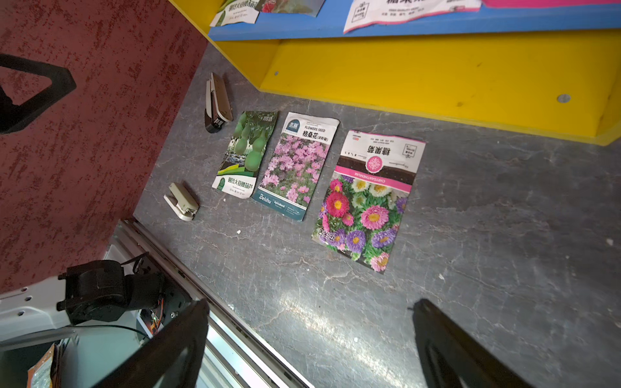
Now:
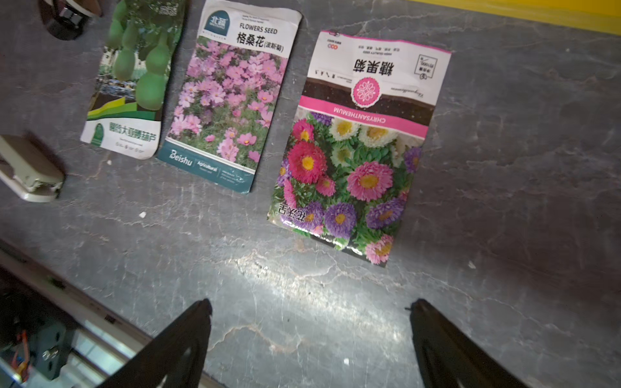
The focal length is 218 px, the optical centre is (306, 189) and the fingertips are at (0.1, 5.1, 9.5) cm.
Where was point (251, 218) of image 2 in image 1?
[301, 237]
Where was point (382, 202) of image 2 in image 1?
[381, 231]
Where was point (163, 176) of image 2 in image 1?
[253, 209]
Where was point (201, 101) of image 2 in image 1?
[280, 167]
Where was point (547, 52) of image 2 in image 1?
[485, 143]
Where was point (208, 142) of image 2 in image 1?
[281, 190]
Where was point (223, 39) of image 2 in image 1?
[295, 134]
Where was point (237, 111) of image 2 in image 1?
[299, 173]
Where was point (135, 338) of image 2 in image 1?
[222, 312]
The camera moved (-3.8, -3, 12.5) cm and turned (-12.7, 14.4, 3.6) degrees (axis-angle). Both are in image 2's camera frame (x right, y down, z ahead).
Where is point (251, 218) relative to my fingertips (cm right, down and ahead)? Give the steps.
Same point in image 1: (301, 237)
Lens distortion: small, but non-square pixels can throw off triangulation
Estimated depth ≈ 21.4 cm
Right of the camera ≈ -5.4 cm
Down from the camera ≈ 2.6 cm
From the fingertips = (right, down, depth) - fingertips = (-5.4, 2.6, 21.4) - (0.1, 5.1, 9.5) = (-5.5, -2.5, 11.9) cm
Between the fingers? no
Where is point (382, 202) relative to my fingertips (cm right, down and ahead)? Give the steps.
Same point in image 1: (381, 231)
Lens distortion: small
Without the rotation = (381, 231) rotated by (12.7, -14.4, -3.6) degrees = (323, 178)
Parallax in x = 323 - 382 = -59 px
Pixels from centre = 323 - 306 = 17 px
Depth = (focal length × move right - pixels from centre × move ahead) / parallax = (218 × (-3.8) - 17 × 12.5) / (-59) = (-828.4 - 212.5) / (-59) = -1040.9 / (-59) = 17.6 cm
Right of the camera = (x - centre x) × depth / focal length = (382 - 306) × 17.6 / 218 = 6.1 cm
Down from the camera = (y - centre y) × depth / focal length = (202 - 189) × 17.6 / 218 = 1.0 cm
From the fingertips = (right, down, depth) - fingertips = (6.1, 1.0, 17.6) - (0.1, 5.1, 9.5) = (6.0, -4.1, 8.1) cm
Between the fingers? no
